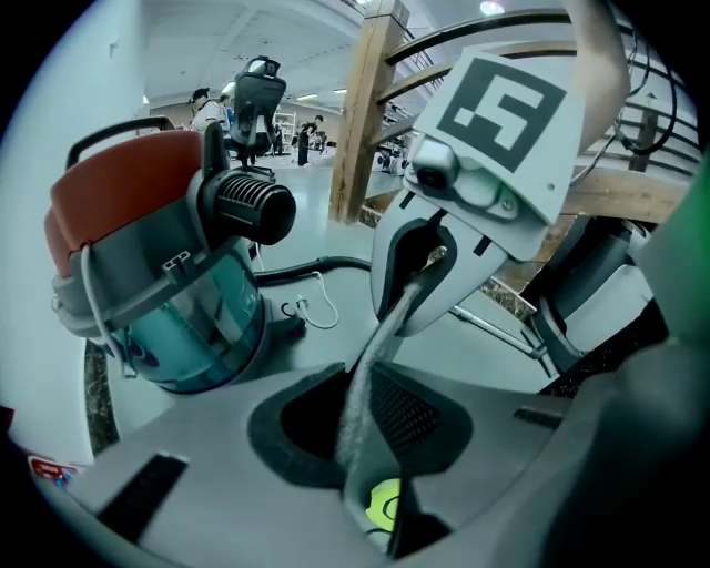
Range to the surface at <369, 237>? Answer in centimeters. Number only. -> 90.9
Camera-to-surface at <369, 244> range? Answer in centimeters. Number only. -> 85.2
Tell me if the surface at <394, 153> is beyond 500 cm from the camera. -> No
The surface at <428, 205> is it farther from camera than the surface at <500, 282>? -> No
How far does the camera sit from the surface at <501, 313>? Answer in centimeters. Number only. -> 64.5
depth from camera for the surface at <438, 239>
Answer in centimeters. Number only. -> 12.6
